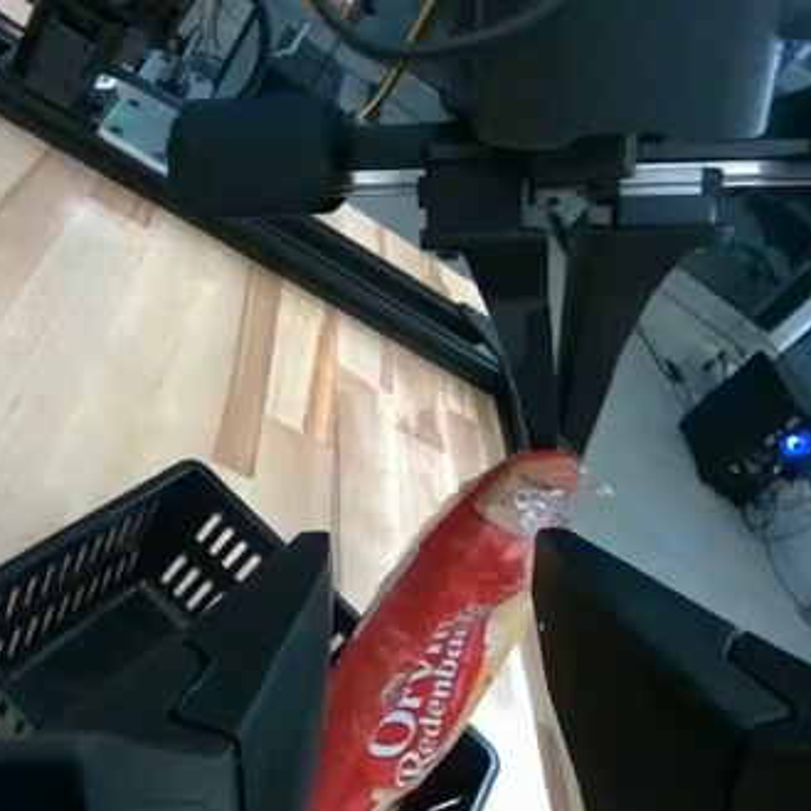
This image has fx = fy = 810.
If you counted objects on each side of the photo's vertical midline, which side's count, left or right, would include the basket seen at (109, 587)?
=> Left
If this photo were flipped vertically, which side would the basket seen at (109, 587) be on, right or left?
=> Left
